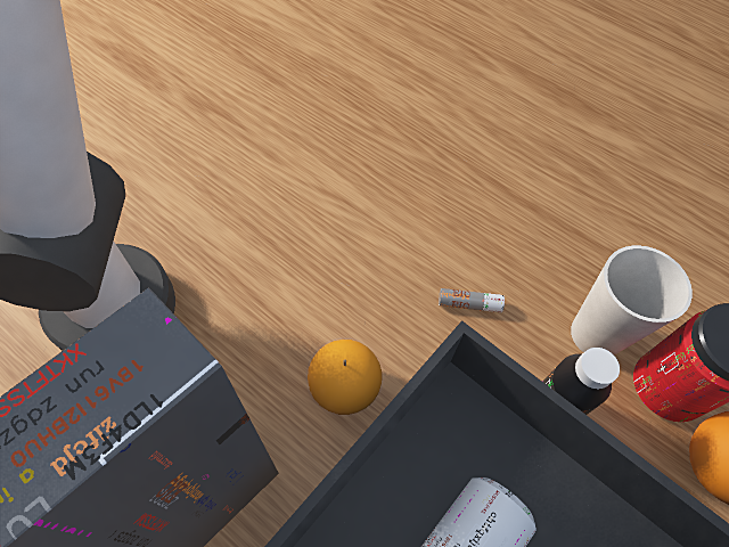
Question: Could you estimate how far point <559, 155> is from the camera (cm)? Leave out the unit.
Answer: 70.1

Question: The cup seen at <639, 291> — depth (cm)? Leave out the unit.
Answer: 54.2

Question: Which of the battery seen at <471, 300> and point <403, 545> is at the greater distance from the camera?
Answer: battery seen at <471, 300>

